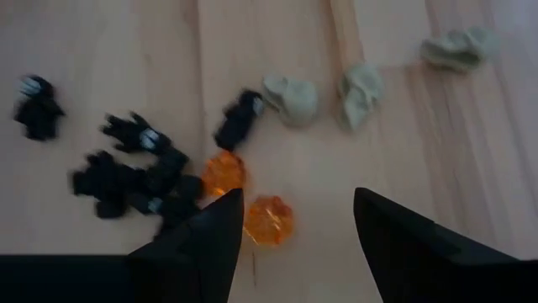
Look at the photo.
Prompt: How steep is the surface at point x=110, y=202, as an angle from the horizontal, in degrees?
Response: 14 deg

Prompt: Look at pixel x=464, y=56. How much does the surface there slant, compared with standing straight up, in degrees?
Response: 19 deg

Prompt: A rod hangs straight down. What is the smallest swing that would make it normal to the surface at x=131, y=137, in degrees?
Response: 9 deg

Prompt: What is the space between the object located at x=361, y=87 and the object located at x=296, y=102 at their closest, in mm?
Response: 12 millimeters

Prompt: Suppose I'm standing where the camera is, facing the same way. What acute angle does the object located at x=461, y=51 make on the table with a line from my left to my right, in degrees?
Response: 3 deg

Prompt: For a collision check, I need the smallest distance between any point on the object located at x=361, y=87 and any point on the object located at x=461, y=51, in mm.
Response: 33 millimeters

